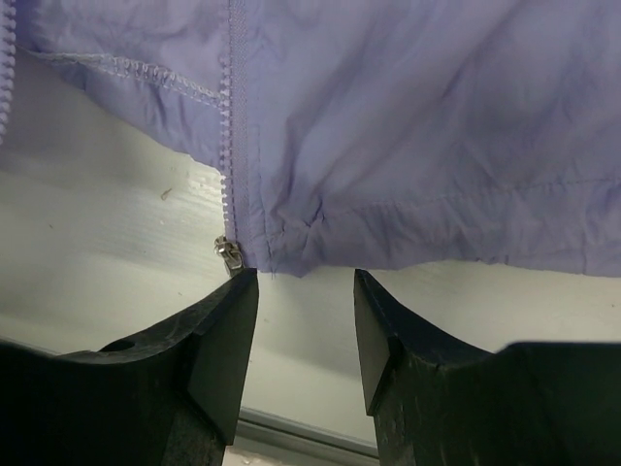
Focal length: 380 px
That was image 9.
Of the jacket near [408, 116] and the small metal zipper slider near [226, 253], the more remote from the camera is the small metal zipper slider.
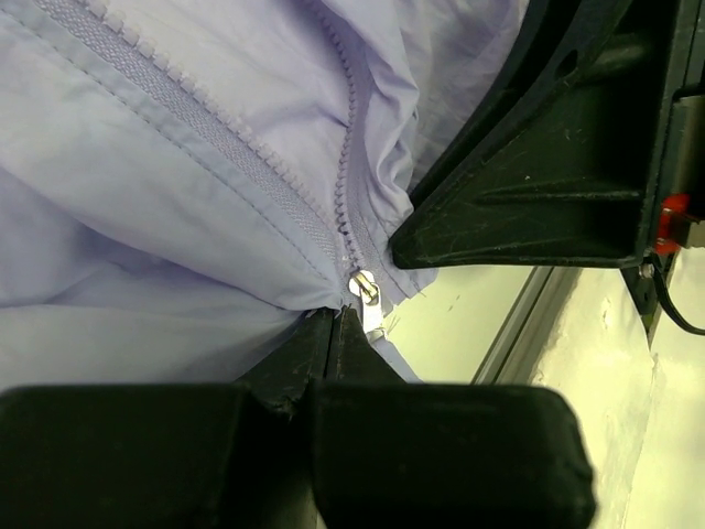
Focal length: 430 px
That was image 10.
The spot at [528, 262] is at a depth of 148 millimetres.
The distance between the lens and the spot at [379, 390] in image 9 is 89 millimetres.
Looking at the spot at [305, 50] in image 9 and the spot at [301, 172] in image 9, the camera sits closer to the spot at [305, 50] in image 9.
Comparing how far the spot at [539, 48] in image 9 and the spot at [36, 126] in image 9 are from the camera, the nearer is the spot at [539, 48] in image 9.
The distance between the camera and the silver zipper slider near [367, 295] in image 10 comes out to 157 millimetres.
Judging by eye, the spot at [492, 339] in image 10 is 213 millimetres from the camera.
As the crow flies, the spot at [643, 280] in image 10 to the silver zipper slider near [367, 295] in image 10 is 272 millimetres.
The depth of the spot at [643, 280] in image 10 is 324 millimetres.
